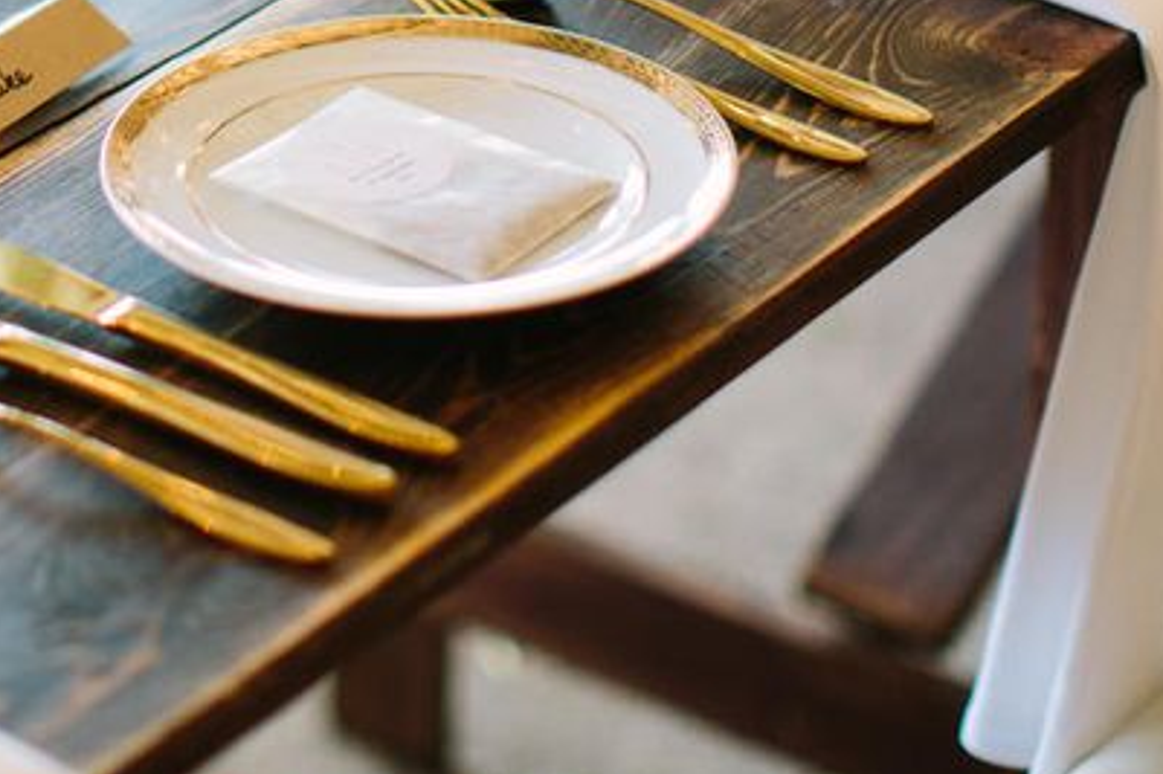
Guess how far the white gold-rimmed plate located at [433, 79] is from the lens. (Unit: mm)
1394 mm
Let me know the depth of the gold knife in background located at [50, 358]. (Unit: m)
1.267 m
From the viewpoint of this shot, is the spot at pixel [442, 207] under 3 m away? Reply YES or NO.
YES
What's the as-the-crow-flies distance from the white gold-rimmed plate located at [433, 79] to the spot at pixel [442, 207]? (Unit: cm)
8.4 cm
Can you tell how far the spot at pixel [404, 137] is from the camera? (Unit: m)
1.350 m
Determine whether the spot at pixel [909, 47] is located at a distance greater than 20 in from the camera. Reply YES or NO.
YES
